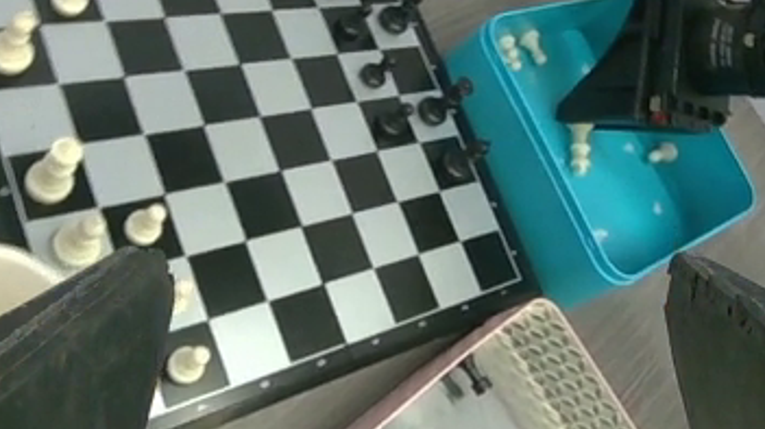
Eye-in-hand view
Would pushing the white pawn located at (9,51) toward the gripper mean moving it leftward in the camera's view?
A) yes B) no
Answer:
B
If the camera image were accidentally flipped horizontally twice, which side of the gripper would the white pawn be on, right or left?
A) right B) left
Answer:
B
